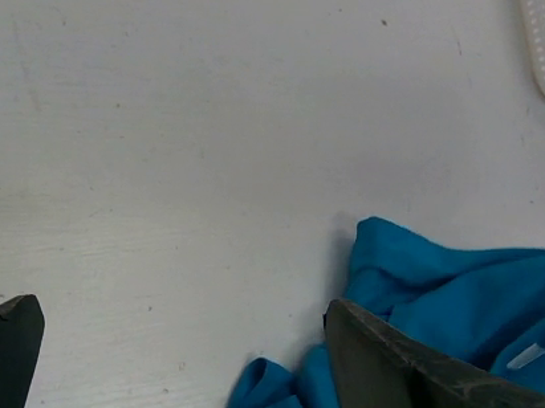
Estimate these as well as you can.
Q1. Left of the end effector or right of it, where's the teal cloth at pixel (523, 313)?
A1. Right

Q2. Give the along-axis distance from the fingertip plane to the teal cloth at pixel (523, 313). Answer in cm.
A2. 11.7 centimetres

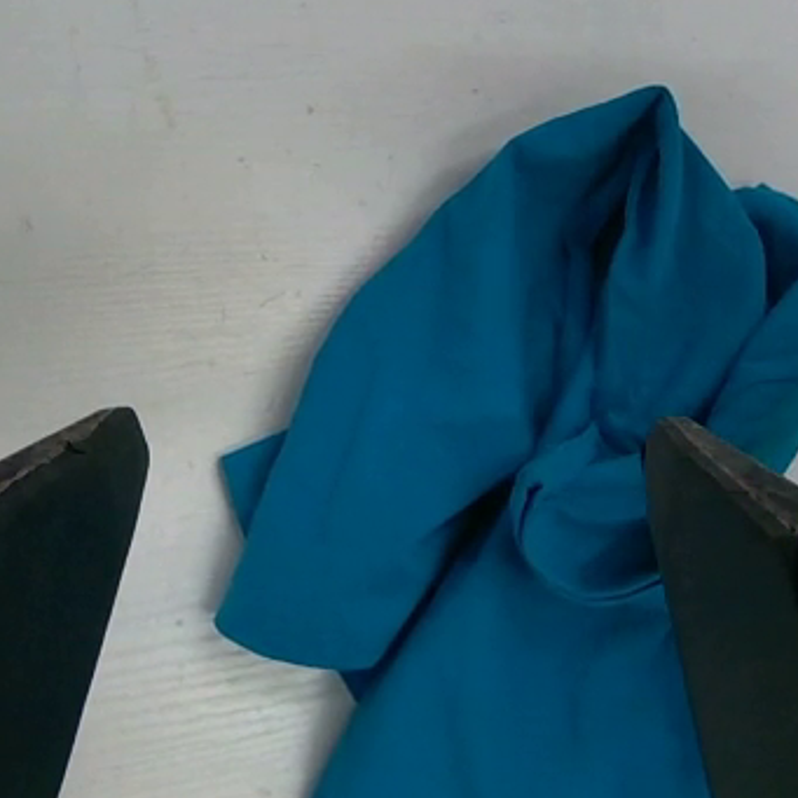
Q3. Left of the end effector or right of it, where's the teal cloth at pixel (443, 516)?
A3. Right

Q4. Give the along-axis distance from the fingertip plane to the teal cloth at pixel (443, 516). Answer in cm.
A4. 6.5 centimetres

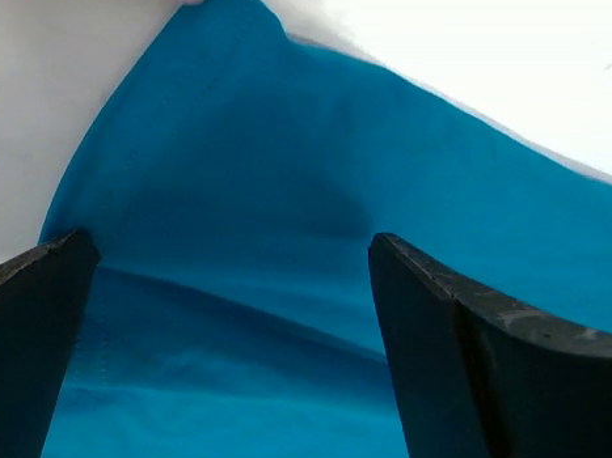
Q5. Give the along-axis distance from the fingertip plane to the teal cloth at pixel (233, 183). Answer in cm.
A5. 0.8 centimetres

